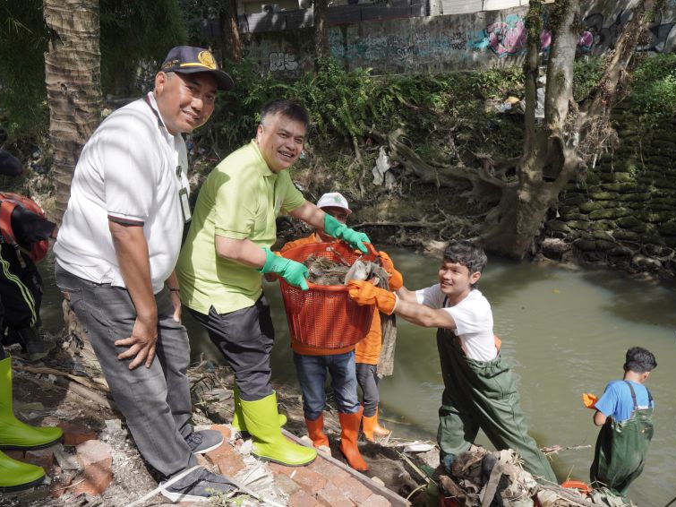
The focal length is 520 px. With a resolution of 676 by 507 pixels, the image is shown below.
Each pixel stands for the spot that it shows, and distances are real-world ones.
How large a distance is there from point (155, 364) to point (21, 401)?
4.77ft

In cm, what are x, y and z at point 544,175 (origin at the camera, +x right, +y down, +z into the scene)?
(385, -146, 963)

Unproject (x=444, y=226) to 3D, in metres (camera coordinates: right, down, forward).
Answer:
(2.25, -0.58, 10.97)

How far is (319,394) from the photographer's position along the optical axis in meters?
3.39

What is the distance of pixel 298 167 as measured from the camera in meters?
12.9

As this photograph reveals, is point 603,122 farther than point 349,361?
Yes

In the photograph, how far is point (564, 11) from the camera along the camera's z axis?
775 centimetres

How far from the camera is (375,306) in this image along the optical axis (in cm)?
300

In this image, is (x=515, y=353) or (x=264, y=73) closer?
(x=515, y=353)

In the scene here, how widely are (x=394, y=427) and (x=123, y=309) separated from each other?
11.6 feet

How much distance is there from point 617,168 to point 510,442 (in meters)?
8.09

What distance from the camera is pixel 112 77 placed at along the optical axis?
10072 millimetres

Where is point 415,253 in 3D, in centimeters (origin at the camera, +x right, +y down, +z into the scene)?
(162, -1, 1094)

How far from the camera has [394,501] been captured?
279 centimetres

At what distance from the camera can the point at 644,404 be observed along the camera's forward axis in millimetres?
3458

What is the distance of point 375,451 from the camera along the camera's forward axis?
4033 millimetres

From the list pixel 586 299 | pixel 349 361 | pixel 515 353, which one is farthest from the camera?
pixel 586 299

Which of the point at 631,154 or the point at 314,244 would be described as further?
the point at 631,154

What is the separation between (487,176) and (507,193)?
654mm

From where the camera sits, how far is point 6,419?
268cm

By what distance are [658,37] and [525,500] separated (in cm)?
1259

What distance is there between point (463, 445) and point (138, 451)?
195cm

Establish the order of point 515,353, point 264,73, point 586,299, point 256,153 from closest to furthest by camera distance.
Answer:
point 256,153 < point 515,353 < point 586,299 < point 264,73
